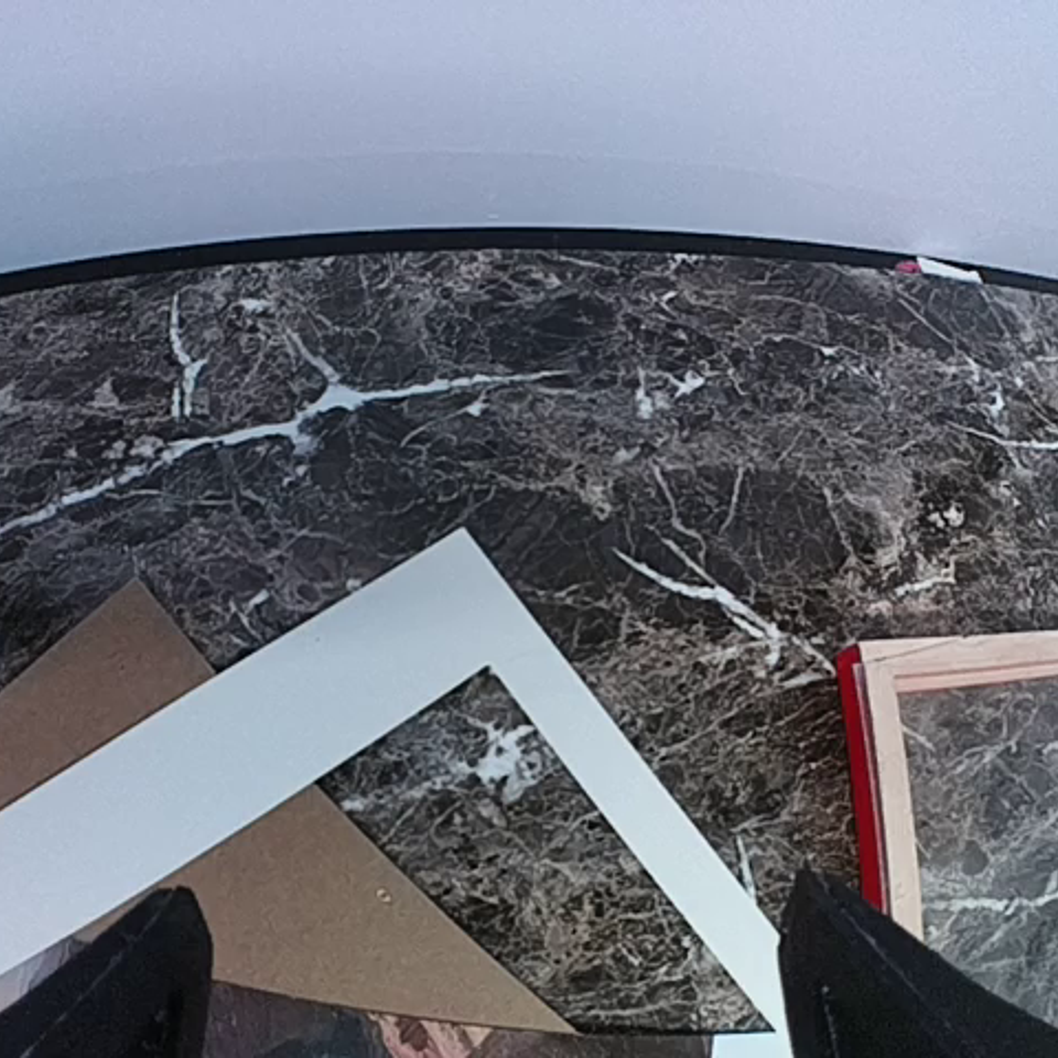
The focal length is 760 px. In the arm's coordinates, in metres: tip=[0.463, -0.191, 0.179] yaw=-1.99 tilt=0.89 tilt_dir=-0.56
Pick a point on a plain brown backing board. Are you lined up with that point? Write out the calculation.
Plain brown backing board: pixel (314, 915)
Where the gripper would land if lowered vertically: (417, 902)
Offset right in the image: about -0.034 m
Offset up in the image: about -0.007 m
Image right, in the arm's axes = (cos(yaw), sin(yaw)) = (cos(-1.99), sin(-1.99)) = (-0.407, -0.913)
Image up, in the arm's axes = (-sin(yaw), cos(yaw)) = (0.913, -0.407)
Move = offset right * image right + offset up * image up = -0.034 * (-0.407, -0.913) + (-0.007) * (0.913, -0.407) = (0.007, 0.034) m
Goal = tip + move = (0.463, -0.191) + (0.007, 0.034) = (0.470, -0.157) m
Distance to move = sqrt(0.007^2 + 0.034^2) = 0.035 m
Lined up (within 0.02 m)? 0.035 >= 0.02, so no
